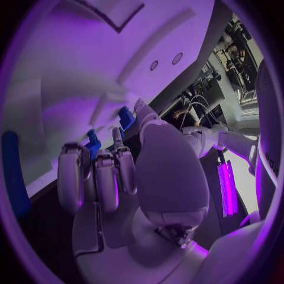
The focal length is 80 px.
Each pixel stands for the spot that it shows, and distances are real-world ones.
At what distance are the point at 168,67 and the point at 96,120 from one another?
0.438 feet

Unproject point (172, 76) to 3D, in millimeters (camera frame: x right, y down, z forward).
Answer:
(75, -120, 151)

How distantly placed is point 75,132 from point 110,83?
2.91 inches

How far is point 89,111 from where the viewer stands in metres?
0.087

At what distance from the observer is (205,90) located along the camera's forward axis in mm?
918

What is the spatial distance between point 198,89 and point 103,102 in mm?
1488

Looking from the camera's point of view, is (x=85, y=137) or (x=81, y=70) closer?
(x=81, y=70)

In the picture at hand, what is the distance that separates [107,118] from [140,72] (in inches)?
2.91

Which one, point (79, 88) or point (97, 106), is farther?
point (97, 106)

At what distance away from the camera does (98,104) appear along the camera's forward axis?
0.088m

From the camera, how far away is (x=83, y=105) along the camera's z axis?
0.071 metres

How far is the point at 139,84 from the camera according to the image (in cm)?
10.5

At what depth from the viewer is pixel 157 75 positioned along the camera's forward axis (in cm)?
11.1

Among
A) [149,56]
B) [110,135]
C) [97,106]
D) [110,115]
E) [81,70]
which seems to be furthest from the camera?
[110,135]

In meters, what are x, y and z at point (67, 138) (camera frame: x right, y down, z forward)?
(-0.101, -0.004, 0.085)

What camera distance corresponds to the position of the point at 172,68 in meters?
0.117

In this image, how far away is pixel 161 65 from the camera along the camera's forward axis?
9.3 centimetres
